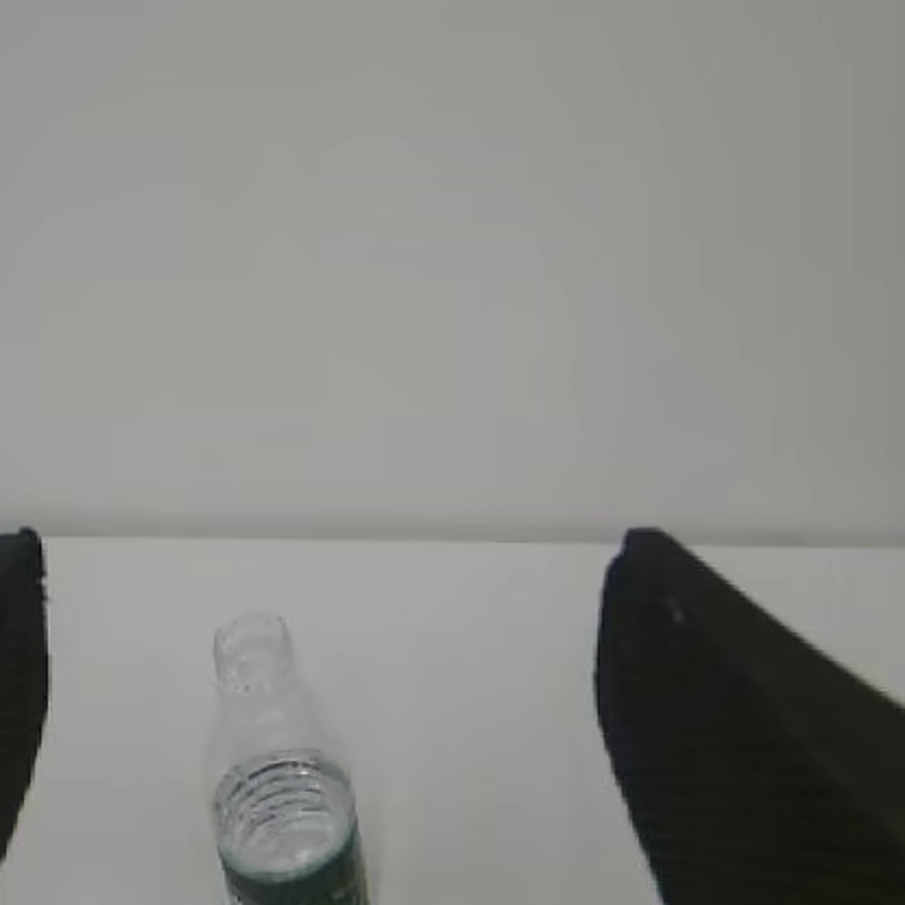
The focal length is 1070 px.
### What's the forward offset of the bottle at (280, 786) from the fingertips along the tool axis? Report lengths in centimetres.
It's 20.8cm.

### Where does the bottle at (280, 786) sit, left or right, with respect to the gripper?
My answer: left.

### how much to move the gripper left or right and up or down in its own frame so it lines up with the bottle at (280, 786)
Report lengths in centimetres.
The gripper should go 1.1cm left and 25.5cm down.

